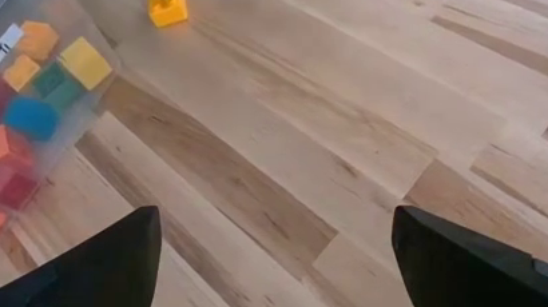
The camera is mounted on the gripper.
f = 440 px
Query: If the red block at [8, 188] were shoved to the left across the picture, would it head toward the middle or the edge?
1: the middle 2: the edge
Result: 2: the edge
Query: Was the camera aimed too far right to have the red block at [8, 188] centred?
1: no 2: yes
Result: 2: yes
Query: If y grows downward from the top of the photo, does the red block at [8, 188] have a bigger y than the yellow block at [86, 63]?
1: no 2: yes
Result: 2: yes
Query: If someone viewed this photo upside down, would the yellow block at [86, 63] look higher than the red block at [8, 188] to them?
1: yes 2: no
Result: 2: no
